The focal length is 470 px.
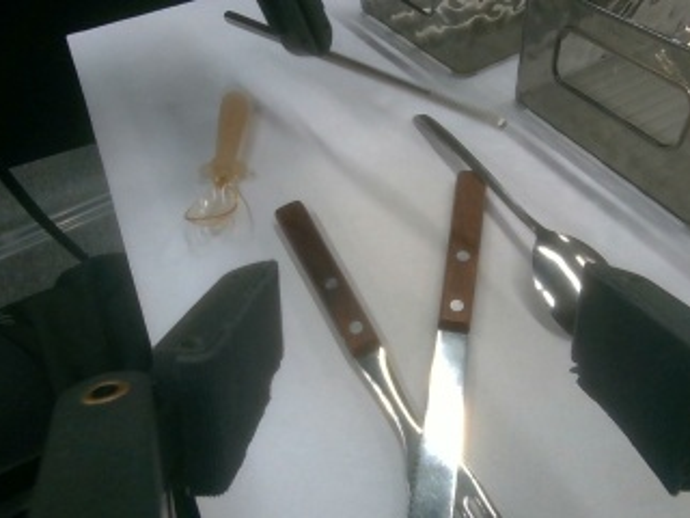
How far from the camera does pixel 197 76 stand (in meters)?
0.37

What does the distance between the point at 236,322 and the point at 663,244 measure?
0.22 meters

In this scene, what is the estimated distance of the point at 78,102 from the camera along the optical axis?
1.28 meters

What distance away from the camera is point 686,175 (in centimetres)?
20.1

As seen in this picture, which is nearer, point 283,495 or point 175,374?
point 175,374

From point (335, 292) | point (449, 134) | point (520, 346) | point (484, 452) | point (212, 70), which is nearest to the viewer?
point (484, 452)

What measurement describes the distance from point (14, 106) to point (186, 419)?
1470 millimetres

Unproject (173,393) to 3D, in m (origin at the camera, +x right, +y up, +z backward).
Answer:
(-0.024, -0.019, -0.067)

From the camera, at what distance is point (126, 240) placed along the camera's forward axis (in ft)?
0.88

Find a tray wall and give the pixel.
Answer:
[671, 98]

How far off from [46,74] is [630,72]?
1.36 meters

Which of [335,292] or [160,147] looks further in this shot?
[160,147]

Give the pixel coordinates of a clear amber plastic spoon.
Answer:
(221,195)

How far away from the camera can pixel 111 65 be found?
1.321ft

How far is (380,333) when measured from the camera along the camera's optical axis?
20.5cm

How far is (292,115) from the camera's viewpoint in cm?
32.2

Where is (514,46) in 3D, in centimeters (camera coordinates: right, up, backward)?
(12.0, 15.1, -32.2)

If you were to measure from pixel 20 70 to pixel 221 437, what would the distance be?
1.43 m

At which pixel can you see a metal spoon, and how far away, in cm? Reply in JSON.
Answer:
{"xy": [559, 264], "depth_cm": 20.0}

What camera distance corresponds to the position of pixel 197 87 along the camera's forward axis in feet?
1.19
